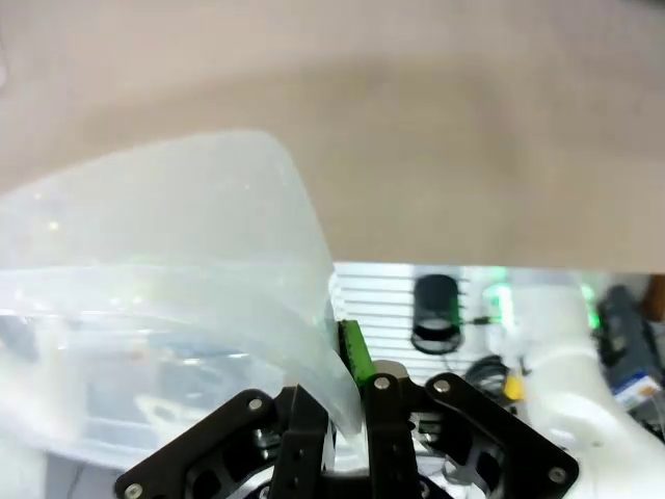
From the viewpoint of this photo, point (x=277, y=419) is 10.6 cm away.
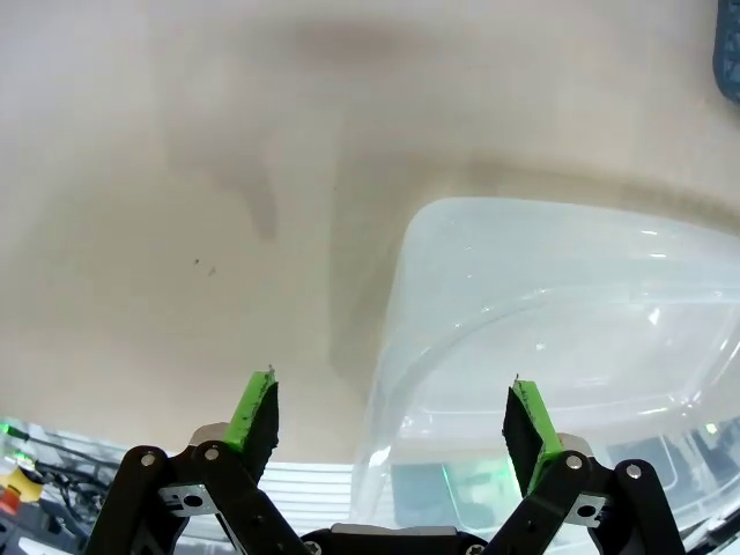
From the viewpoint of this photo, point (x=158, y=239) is 17.3 cm away.
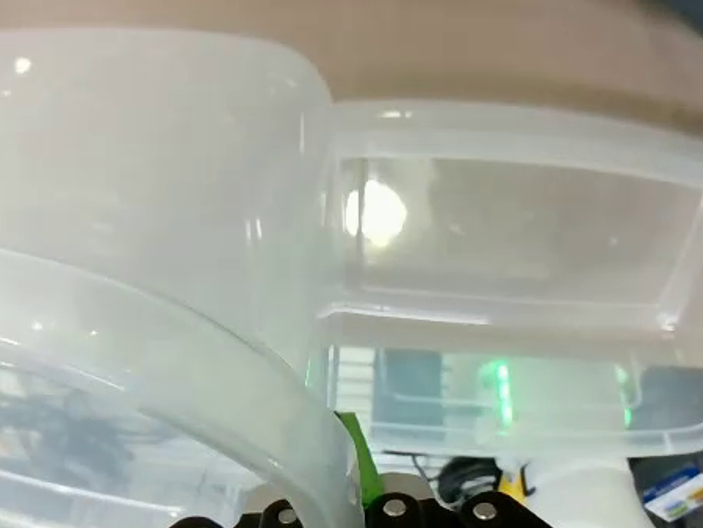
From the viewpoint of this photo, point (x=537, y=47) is 28.9 cm away.
